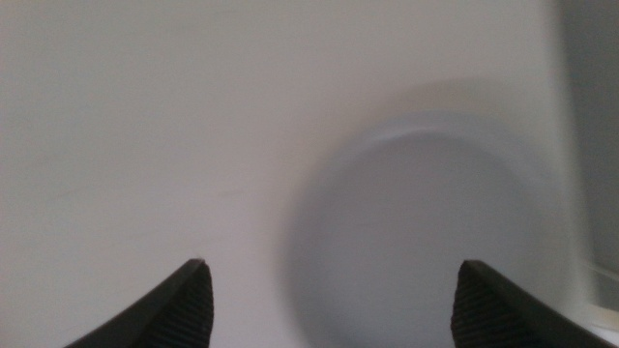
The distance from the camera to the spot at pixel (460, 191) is 0.30 meters.
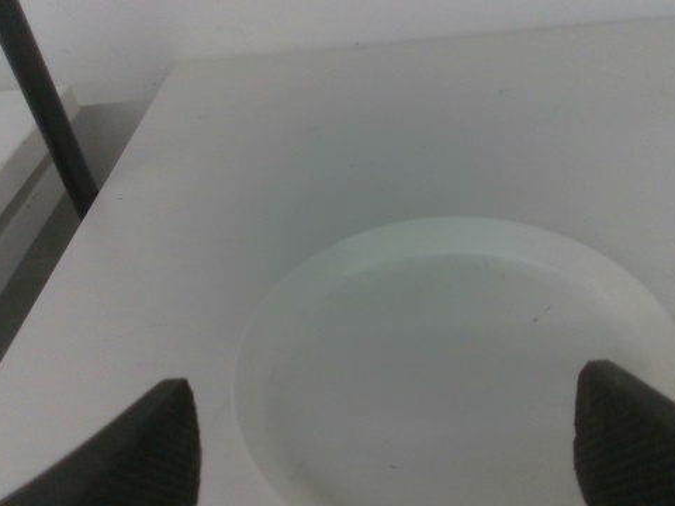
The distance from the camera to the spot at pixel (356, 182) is 0.42 meters.
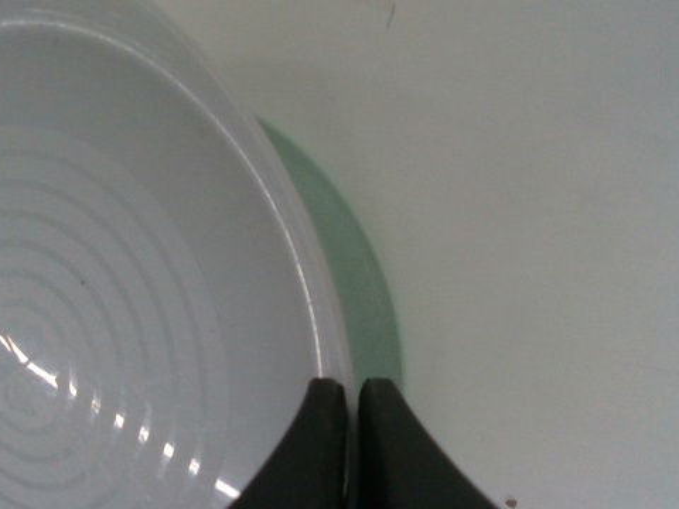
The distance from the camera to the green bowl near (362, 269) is 0.20 meters.
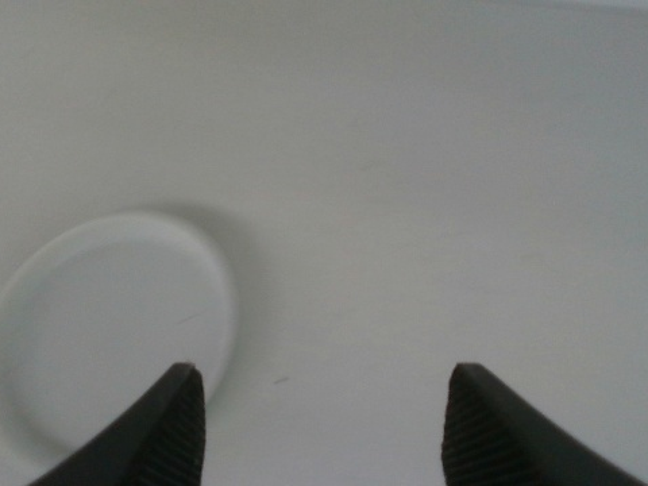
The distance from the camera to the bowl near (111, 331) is 0.45 meters.
